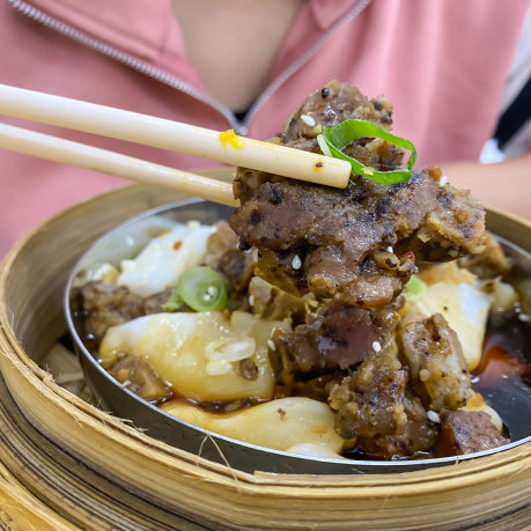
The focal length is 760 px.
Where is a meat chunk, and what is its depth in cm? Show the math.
Location: (351, 214)
Opposite edges: (235, 193), (482, 233)
Span in the image = sqrt((482 - 235)^2 + (233 - 193)^2) = 250 px
Actual span ≈ 4.5 cm
Depth = focal length * actual span / span in the image = 760 * 4.5 / 250 = 13.7 cm
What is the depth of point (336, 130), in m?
0.14
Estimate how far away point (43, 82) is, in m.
0.24
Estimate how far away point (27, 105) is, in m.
0.13
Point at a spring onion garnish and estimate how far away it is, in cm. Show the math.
Location: (362, 131)
Opposite edges: (322, 131), (411, 169)
Span in the image = sqrt((411 - 322)^2 + (169 - 131)^2) = 97 px
Actual span ≈ 1.8 cm
Depth = focal length * actual span / span in the image = 760 * 1.8 / 97 = 14.1 cm
